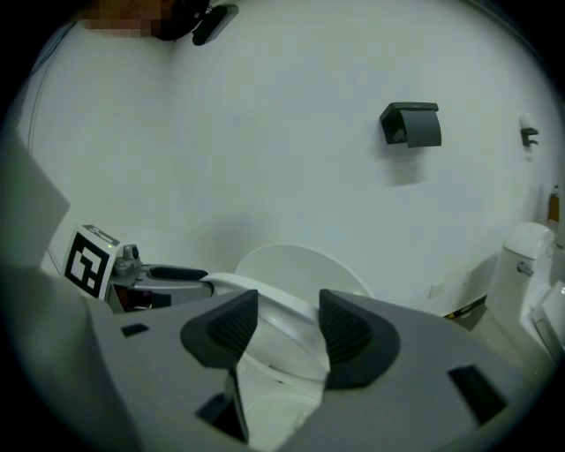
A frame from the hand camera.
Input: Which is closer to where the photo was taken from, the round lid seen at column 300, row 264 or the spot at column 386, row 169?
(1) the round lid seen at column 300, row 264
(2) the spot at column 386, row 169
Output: 1
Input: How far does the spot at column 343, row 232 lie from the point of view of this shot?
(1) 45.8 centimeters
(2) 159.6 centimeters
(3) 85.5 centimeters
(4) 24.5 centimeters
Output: 1
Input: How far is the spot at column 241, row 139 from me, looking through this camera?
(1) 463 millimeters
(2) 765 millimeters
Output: 1
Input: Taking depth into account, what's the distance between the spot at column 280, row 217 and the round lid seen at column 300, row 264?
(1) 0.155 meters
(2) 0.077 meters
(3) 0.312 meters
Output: 3
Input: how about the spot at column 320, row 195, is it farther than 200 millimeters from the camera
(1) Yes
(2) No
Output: 1
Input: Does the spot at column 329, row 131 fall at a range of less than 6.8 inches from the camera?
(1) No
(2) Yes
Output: 1
